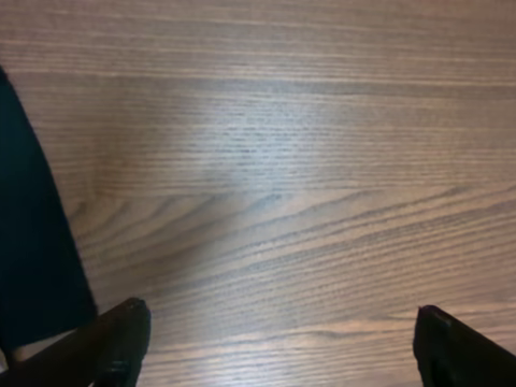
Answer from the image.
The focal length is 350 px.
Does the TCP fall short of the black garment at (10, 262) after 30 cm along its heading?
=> No.
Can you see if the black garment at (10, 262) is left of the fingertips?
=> Yes.
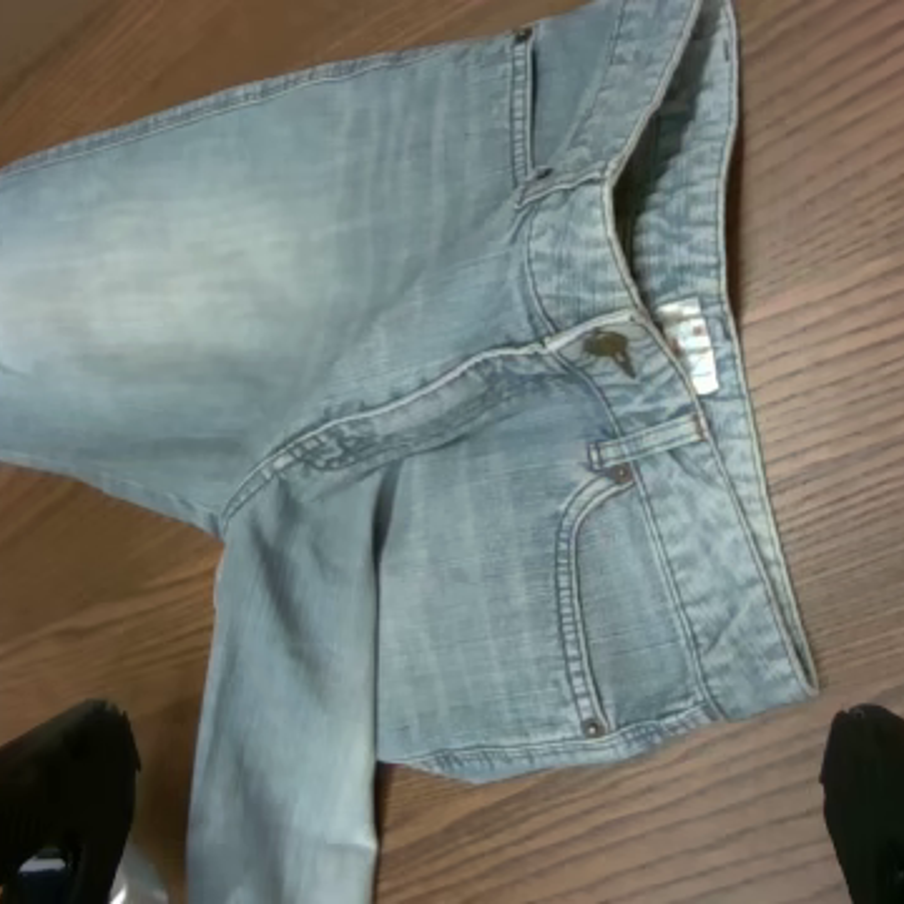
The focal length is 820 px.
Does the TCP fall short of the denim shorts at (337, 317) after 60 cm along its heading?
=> No.
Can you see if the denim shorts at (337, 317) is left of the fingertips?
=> Yes.
